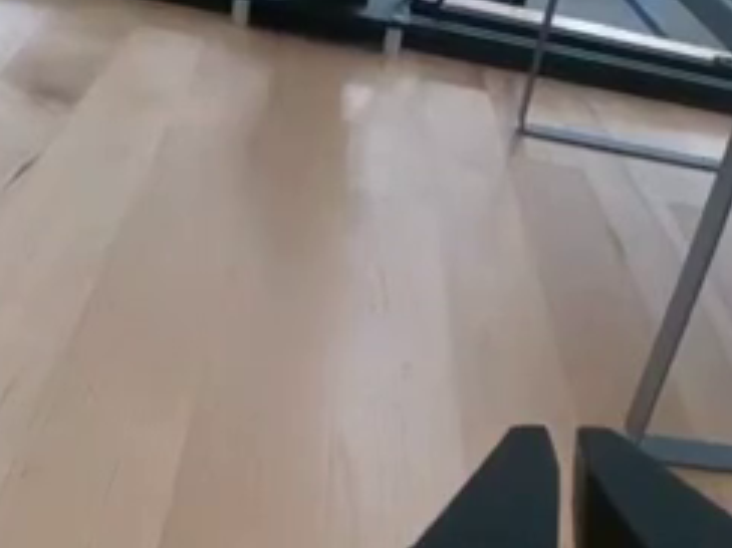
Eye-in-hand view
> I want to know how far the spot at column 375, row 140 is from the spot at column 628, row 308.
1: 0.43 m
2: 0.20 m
2: 0.20 m
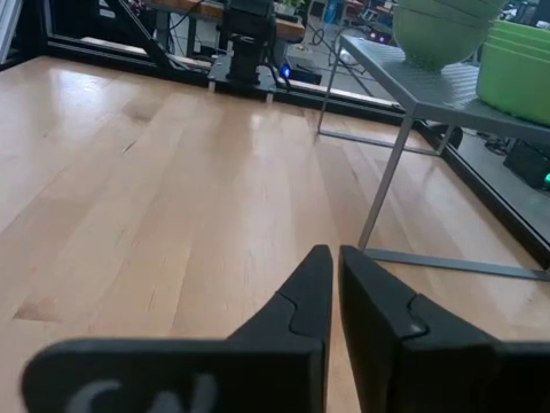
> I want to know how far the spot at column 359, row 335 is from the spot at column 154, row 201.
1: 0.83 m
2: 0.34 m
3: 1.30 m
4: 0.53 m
2: 0.34 m
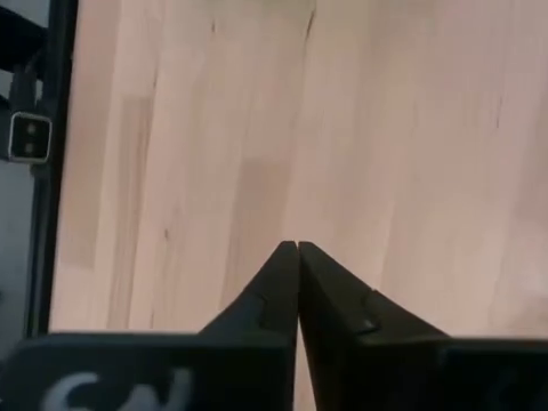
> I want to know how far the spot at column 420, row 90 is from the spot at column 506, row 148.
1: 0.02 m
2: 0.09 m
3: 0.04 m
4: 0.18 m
2: 0.09 m
